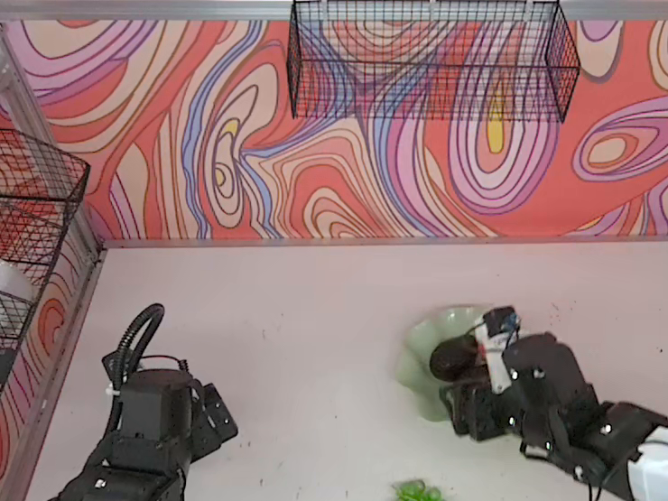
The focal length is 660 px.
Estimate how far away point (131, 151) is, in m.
1.119
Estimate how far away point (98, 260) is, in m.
1.232
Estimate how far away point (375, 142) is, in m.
1.124
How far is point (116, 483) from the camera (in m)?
0.557
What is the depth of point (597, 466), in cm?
60.0
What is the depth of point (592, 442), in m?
0.610
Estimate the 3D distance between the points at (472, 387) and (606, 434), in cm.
17.1
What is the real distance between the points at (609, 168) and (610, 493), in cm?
72.0
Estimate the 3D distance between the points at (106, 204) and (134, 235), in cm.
8.0
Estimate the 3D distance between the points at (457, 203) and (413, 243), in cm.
11.7
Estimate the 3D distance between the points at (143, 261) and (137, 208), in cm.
10.2
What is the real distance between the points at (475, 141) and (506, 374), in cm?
58.9
